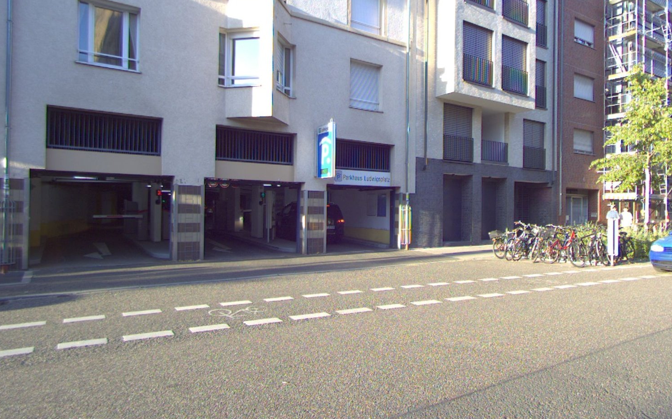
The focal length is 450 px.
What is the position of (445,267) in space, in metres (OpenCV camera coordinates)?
(2.80, 1.43, 11.26)

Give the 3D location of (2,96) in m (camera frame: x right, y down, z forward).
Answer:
(-7.45, -2.43, 10.28)

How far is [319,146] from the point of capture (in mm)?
14212

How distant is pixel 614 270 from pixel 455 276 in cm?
426

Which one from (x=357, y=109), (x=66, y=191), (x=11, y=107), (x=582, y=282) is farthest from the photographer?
(x=66, y=191)

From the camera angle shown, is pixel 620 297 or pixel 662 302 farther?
pixel 620 297

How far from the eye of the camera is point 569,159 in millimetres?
22274

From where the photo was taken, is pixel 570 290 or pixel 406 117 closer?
pixel 570 290

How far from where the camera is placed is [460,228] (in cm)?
1897

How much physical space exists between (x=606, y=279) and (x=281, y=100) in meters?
9.84

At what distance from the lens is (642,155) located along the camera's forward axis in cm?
1581

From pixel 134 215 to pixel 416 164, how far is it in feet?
35.1

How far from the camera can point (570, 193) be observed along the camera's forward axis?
923 inches

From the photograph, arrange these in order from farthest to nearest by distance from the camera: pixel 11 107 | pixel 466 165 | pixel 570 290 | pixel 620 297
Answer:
pixel 466 165
pixel 11 107
pixel 570 290
pixel 620 297

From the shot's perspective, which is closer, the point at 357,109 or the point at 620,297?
the point at 620,297

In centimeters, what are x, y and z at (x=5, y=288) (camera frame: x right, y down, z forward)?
(-607, 139, 851)

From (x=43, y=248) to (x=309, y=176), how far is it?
8.44 metres

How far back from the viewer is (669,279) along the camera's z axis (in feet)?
30.2

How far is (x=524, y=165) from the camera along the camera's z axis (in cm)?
2080

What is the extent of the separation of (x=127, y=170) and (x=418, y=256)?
338 inches

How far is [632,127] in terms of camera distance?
50.1ft

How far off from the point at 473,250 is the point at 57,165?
1270 cm

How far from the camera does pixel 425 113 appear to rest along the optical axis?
56.2 feet
